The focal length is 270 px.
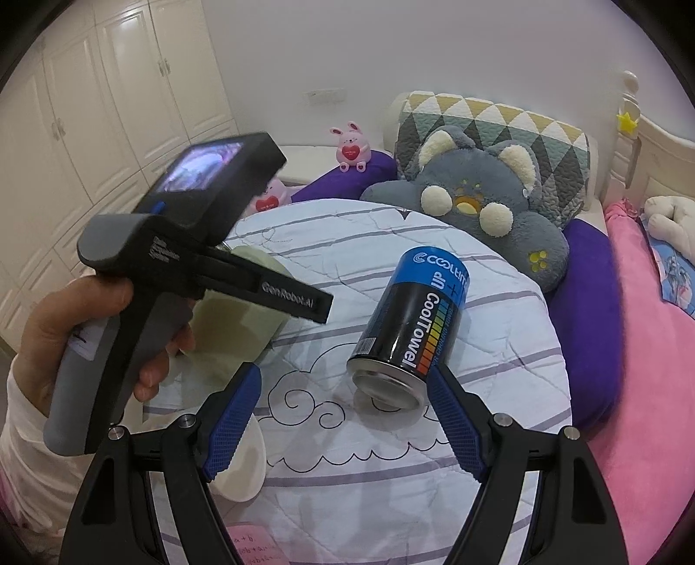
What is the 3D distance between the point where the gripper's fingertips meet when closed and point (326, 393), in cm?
8.2

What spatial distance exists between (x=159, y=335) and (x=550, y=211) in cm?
88.0

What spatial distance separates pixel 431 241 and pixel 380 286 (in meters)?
0.091

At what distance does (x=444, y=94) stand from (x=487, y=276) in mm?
878

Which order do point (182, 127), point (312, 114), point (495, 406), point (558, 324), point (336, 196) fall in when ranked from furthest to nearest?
1. point (182, 127)
2. point (312, 114)
3. point (336, 196)
4. point (558, 324)
5. point (495, 406)

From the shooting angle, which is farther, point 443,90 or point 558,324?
point 443,90

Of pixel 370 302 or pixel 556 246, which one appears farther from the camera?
pixel 556 246

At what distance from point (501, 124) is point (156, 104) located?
1.918 meters

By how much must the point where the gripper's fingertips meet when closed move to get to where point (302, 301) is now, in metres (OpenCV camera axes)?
(-0.025, -0.034, 0.026)

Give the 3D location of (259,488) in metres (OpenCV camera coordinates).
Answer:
(-0.059, 0.135, 0.147)

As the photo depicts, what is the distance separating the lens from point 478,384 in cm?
18.2

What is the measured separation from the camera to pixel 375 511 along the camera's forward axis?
0.440ft

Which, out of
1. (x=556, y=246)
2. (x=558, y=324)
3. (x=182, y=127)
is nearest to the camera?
(x=558, y=324)

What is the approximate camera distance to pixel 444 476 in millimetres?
142

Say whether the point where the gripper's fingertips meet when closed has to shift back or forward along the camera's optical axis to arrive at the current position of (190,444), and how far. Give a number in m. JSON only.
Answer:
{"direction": "back", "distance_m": 0.066}

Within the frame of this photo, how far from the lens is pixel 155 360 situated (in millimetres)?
116

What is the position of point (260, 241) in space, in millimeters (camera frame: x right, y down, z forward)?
(-113, -77, 350)

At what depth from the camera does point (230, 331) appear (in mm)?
191

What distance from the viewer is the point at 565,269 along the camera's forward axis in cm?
46.4

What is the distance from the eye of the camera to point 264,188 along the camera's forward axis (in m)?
0.140

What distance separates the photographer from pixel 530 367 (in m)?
0.179

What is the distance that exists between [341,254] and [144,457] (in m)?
0.275

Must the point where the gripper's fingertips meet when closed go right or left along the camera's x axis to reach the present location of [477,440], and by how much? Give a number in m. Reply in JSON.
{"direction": "right", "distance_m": 0.041}

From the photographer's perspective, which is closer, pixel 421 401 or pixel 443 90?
pixel 421 401

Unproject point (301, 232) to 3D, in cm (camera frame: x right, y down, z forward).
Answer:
(-5.5, -8.6, 34.4)

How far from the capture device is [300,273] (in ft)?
0.968

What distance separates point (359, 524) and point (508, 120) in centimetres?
97.6
